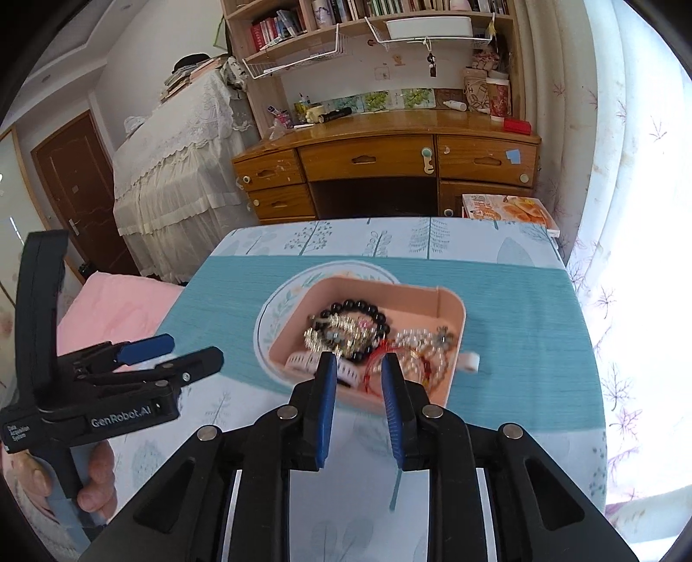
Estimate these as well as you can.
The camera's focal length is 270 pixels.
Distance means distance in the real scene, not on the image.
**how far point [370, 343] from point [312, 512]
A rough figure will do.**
distance from point [370, 343] to point [312, 512] is roughly 18cm

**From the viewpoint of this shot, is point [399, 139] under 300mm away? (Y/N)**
N

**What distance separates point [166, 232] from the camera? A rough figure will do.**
The estimated depth of point [166, 232] from the camera is 127cm.

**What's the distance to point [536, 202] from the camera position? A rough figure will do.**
The estimated depth of point [536, 202] from the camera is 59cm.

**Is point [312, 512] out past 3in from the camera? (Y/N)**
Y

